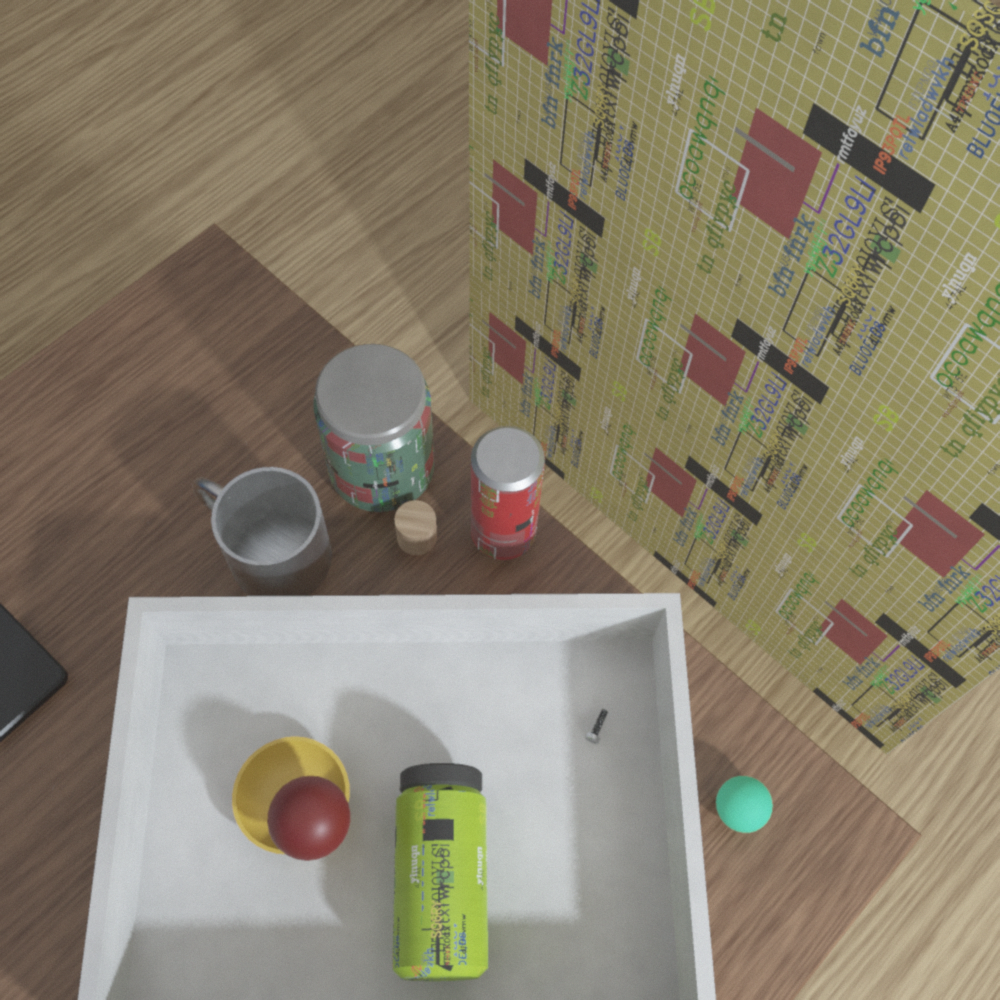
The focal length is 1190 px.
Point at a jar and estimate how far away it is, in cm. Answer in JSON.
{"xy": [375, 426], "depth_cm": 86.5}
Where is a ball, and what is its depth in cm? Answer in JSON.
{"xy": [308, 818], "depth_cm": 79.0}
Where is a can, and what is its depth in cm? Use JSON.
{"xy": [505, 491], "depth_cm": 84.1}
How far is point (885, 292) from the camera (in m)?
1.038
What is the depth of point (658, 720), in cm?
90.0
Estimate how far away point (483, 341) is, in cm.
170.9
